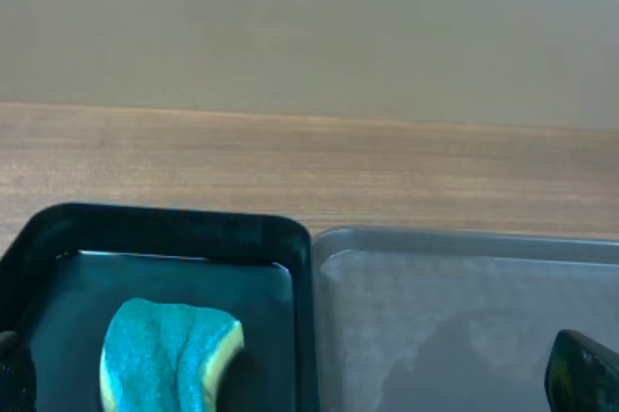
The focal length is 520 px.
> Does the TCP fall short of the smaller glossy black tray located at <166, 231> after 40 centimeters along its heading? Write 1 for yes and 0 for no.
0
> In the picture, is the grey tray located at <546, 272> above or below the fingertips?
The grey tray located at <546, 272> appears above the fingertips in the picture.
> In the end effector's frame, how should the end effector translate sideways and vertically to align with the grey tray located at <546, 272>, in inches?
To center the grey tray located at <546, 272> on the tool axis, the gripper moves 7.7 inches right and 6.6 inches down.
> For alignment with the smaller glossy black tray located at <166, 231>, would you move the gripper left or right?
Left, I think.
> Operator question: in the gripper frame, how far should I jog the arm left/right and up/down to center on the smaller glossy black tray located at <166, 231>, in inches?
The gripper should go 3.4 inches left and 4.6 inches down.
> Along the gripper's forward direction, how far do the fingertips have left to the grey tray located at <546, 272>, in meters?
Something like 0.252 meters.
